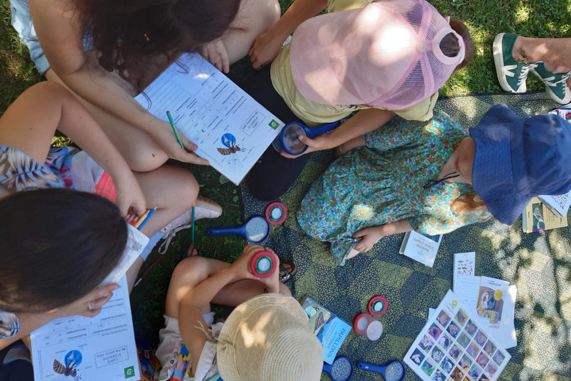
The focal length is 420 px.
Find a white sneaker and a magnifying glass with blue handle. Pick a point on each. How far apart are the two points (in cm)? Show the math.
White sneaker: pixel (187, 220), depth: about 105.7 cm
Magnifying glass with blue handle: pixel (294, 133), depth: about 100.4 cm
Offset in the image plane: about 34.3 cm
Depth offset = 105.7 - 100.4 = 5.3 cm
Distance = sqrt(offset in the image plane^2 + depth offset^2) = sqrt(34.3^2 + 5.3^2) = 34.7 cm
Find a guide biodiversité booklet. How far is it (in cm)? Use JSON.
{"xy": [325, 327], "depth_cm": 114.8}
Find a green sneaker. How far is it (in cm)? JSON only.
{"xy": [509, 64], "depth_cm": 137.3}
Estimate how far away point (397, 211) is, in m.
1.038
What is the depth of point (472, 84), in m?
1.375
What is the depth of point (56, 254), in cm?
61.2
